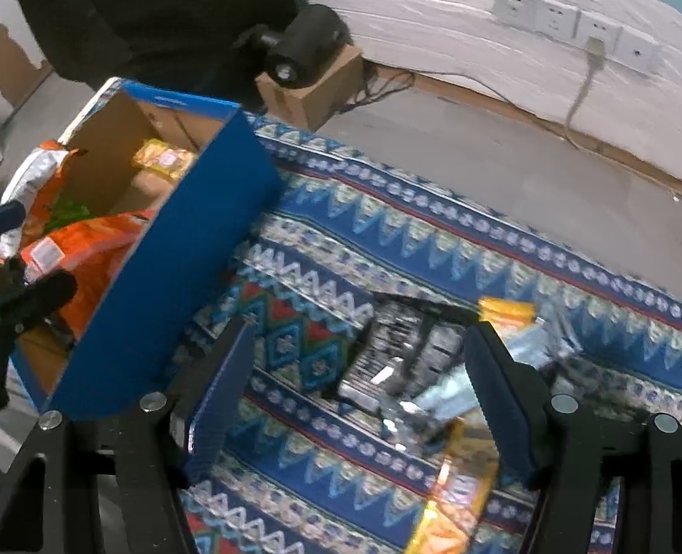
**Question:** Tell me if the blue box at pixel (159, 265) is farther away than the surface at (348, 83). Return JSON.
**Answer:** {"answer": false}

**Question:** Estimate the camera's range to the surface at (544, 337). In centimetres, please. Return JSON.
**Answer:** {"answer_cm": 22.9}

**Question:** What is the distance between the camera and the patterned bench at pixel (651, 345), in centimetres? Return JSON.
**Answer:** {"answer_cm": 23.7}

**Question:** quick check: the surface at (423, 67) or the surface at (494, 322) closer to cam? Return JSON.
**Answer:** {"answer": "surface at (494, 322)"}

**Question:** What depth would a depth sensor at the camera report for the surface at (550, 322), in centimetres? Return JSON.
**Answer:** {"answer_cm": 23.3}

